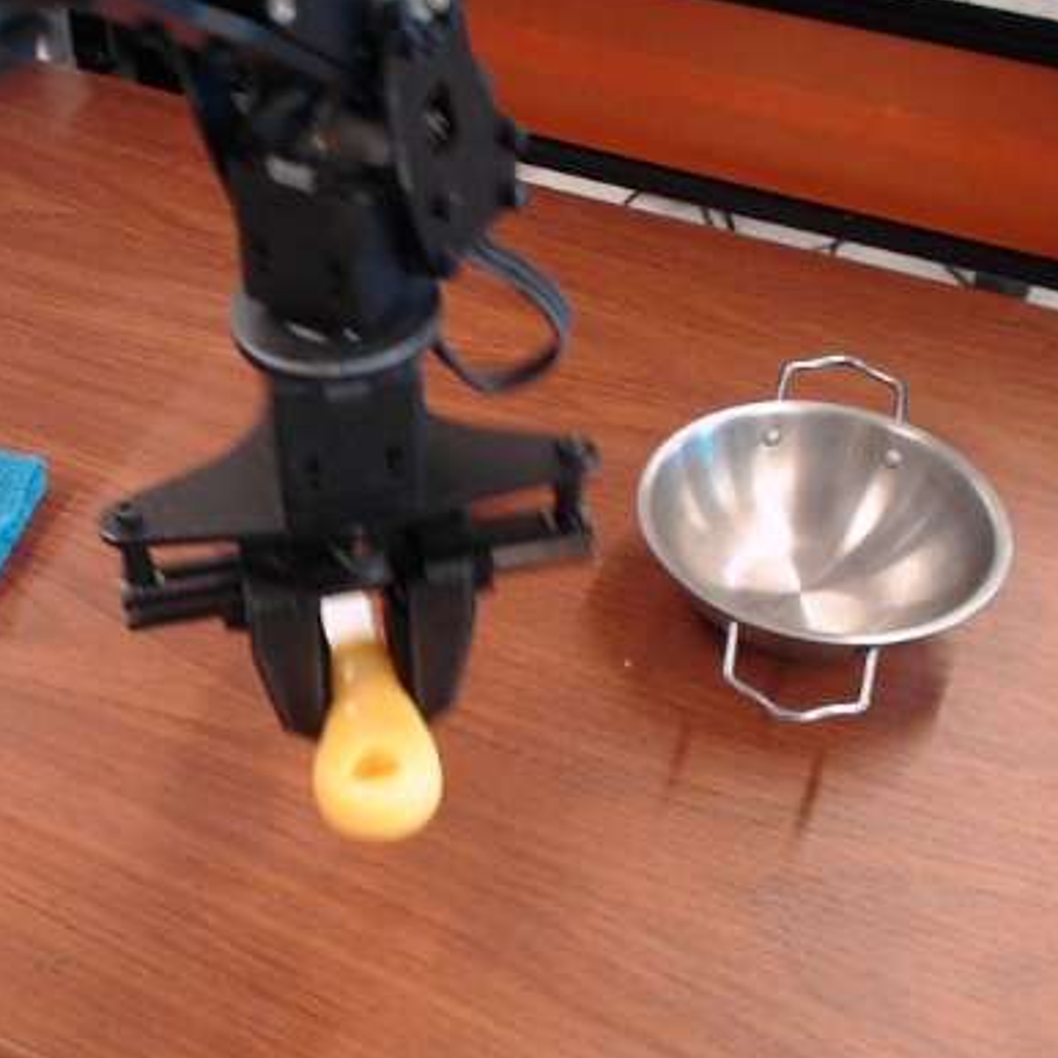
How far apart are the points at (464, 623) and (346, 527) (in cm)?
3.9
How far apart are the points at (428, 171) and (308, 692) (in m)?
0.129
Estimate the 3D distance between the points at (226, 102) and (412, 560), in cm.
10.5
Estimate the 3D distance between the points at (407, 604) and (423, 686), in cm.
1.9
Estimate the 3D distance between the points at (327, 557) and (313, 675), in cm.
2.6
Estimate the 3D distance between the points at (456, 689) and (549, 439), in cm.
6.1
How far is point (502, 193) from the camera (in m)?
0.301
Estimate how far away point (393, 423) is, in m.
0.315
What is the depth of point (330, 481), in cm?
32.4
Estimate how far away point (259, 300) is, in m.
0.302
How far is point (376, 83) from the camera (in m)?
0.255
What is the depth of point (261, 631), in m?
0.346
